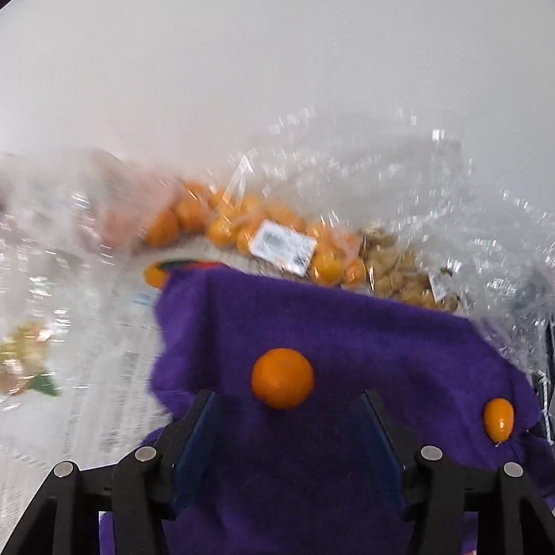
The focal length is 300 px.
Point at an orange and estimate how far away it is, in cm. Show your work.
Pixel: (283, 376)
Edges: (251, 379), (313, 379)
Apparent size = 313 - 251 = 62 px
Physical size: about 4.1 cm
Distance = focal length * physical size / apparent size = 300 * 4.1 / 62 = 19.8 cm
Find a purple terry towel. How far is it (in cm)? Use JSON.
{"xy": [288, 514], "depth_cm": 15.0}
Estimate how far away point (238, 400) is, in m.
0.19
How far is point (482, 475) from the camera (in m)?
0.06
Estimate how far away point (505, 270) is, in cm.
26.7
